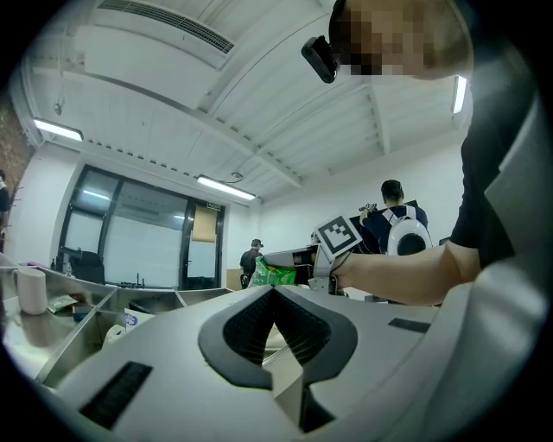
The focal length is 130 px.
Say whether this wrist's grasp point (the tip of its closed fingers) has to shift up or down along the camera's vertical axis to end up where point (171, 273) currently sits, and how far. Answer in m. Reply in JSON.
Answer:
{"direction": "down", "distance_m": 1.108}

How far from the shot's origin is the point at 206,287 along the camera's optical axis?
273.8 centimetres

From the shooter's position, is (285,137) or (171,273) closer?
(285,137)

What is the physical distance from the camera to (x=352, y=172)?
2384 mm

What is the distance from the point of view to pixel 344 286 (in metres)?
0.220

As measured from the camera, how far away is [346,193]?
2376 mm

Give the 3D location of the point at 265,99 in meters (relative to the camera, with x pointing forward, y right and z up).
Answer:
(1.289, -0.129, 1.516)

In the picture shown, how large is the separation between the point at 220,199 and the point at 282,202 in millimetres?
1629

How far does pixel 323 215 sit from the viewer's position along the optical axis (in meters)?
2.602

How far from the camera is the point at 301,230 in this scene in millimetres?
2837

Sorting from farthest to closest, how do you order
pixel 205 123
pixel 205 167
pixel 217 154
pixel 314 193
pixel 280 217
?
pixel 280 217 → pixel 314 193 → pixel 205 167 → pixel 217 154 → pixel 205 123

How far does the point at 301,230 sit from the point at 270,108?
2.324 m

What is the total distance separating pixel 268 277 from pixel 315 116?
2154 millimetres

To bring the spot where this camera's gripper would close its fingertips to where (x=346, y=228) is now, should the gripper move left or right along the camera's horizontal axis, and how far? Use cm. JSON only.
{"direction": "right", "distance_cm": 11.4}

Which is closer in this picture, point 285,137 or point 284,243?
point 285,137

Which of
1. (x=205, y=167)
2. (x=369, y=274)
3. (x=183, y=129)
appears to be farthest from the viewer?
(x=205, y=167)

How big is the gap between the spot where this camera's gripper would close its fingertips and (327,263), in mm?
128

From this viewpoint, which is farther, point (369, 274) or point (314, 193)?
point (314, 193)

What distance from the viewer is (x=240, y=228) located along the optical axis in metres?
3.447

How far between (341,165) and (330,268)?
9.808 feet

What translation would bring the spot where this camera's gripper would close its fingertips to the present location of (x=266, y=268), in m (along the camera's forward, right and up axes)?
(0.141, -0.027, -0.045)

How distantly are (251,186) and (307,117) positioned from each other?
85.94 inches

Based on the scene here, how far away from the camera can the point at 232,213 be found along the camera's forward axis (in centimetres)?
336.9

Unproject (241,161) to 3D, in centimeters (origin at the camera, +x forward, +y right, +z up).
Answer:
(233.5, -66.1, 113.8)

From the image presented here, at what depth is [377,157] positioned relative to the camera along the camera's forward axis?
6.837 ft

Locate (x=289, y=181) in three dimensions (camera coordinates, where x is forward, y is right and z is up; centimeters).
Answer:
(276.0, 30.3, 83.7)

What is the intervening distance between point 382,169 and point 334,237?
281.8cm
